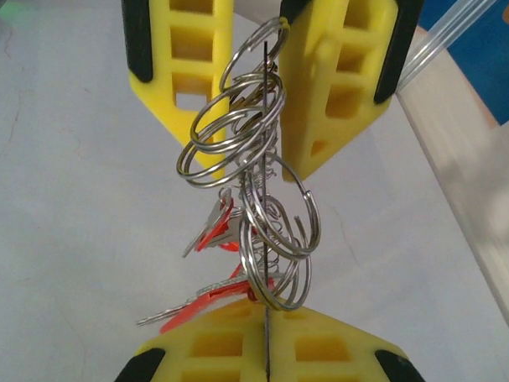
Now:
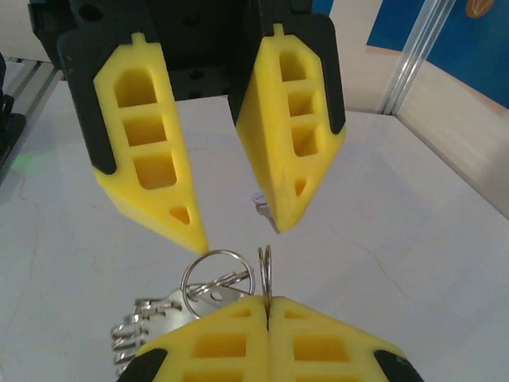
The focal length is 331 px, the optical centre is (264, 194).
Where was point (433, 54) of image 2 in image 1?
[455, 45]
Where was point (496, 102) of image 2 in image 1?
[491, 113]
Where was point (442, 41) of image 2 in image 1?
[468, 35]
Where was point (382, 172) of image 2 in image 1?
[369, 145]
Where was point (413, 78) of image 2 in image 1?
[427, 63]
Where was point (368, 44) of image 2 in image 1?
hidden
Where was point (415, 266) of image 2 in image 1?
[371, 238]
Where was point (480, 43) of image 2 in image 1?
[502, 50]
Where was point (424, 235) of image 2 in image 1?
[387, 213]
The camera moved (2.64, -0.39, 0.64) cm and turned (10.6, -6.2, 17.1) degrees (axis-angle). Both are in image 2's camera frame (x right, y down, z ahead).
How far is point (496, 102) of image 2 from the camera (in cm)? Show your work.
In image 1: (491, 113)
Lens distortion: small
Without the rotation = (491, 113) rotated by (-10.6, 6.2, -17.1) degrees = (508, 101)
Parallax in x = 508 - 496 = 12 px
Pixels from centre = 508 - 264 = 244 px
Depth = (focal length * move right - pixels from centre * move ahead) / parallax = (331 * 2.64 - 244 * 0.64) / 12 = (873.84 - 156.16) / 12 = 717.68 / 12 = 59.8 cm
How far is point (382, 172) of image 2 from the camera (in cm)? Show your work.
In image 1: (369, 145)
Lens distortion: small
Without the rotation = (369, 145) rotated by (-10.6, 6.2, -17.1) degrees = (396, 170)
Parallax in x = 396 - 382 = 14 px
Pixels from centre = 396 - 264 = 132 px
Depth = (focal length * move right - pixels from centre * move ahead) / parallax = (331 * 2.64 - 132 * 0.64) / 14 = (873.84 - 84.48) / 14 = 789.36 / 14 = 56.4 cm
